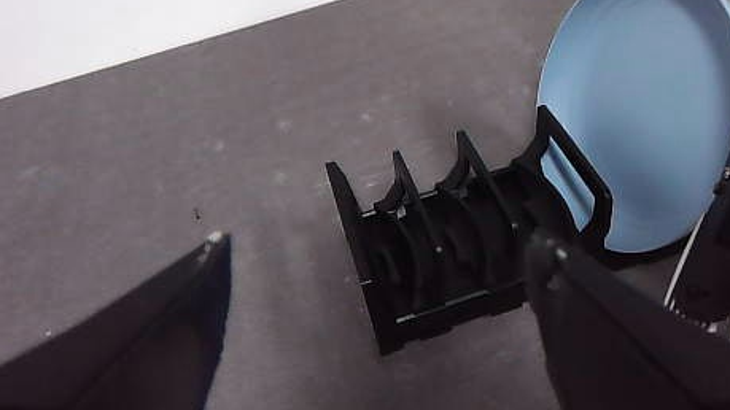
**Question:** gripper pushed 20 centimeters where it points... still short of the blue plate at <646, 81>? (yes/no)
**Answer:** Yes.

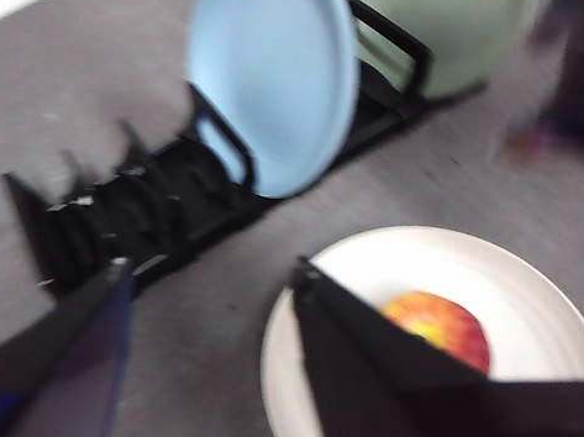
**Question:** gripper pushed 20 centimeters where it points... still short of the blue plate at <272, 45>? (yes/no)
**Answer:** Yes.

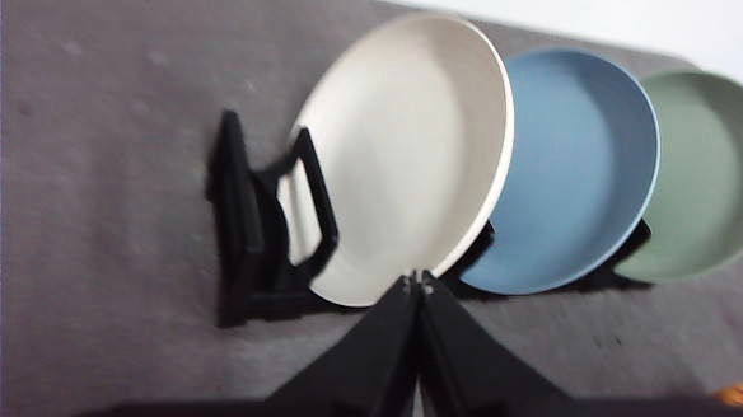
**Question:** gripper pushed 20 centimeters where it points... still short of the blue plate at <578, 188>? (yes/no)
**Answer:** Yes.

